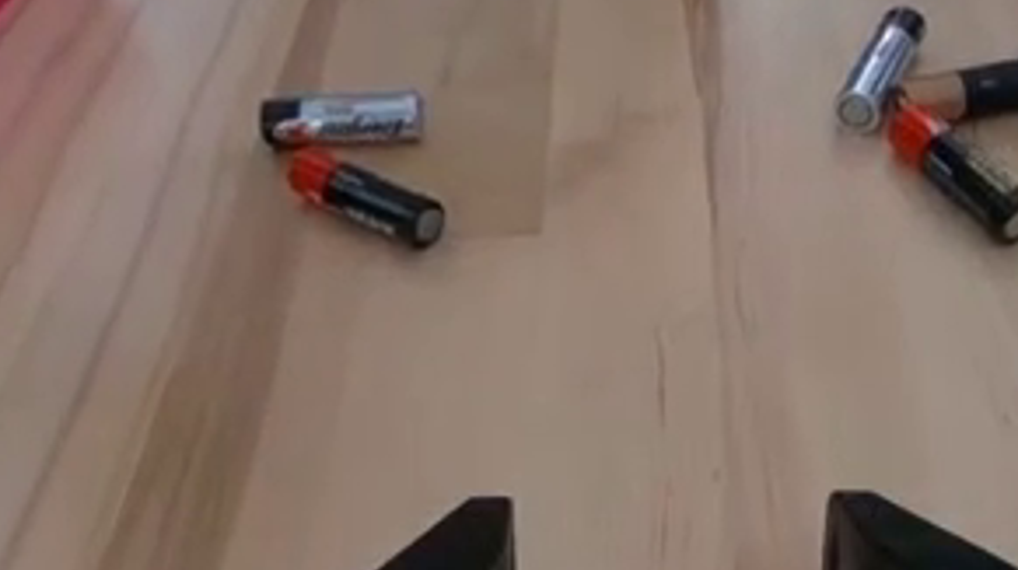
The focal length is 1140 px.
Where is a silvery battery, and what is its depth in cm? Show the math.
Position in the image: (299, 120)
Endpoints: (260, 124), (421, 116)
Span in pixels = √((421 - 260)² + (124 - 116)²) = 161 px
True span ≈ 4.9 cm
Distance from the camera = focal length × true span / span in pixels = 1140 × 4.9 / 161 = 34.7 cm
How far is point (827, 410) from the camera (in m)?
0.261
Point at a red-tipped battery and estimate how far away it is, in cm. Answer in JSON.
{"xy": [337, 183], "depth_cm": 31.7}
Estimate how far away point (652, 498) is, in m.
0.249
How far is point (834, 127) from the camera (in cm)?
33.1
